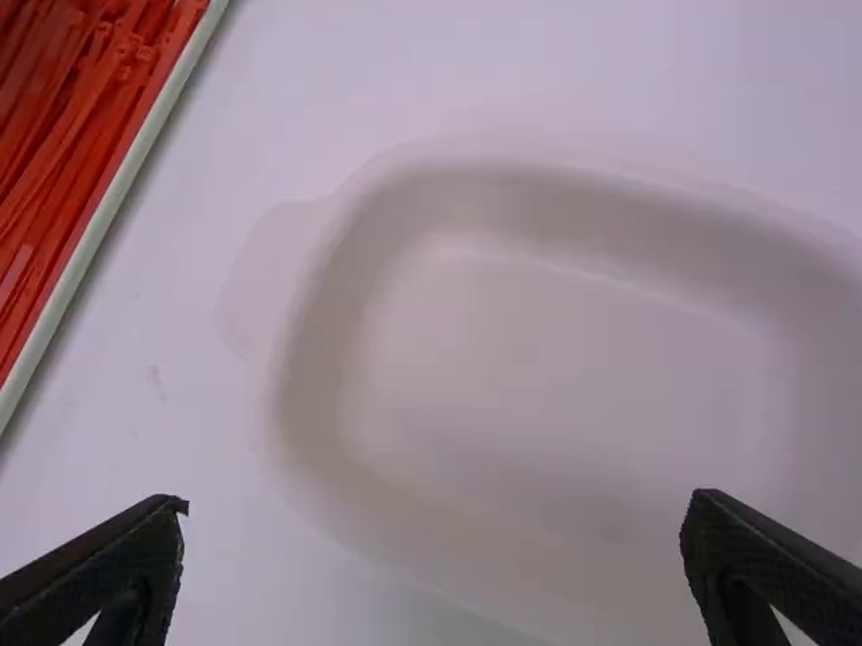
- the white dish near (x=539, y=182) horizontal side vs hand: Right
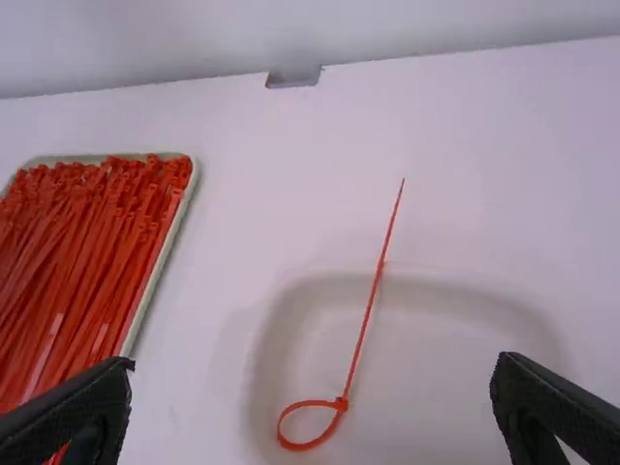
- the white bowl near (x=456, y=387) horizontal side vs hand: Right
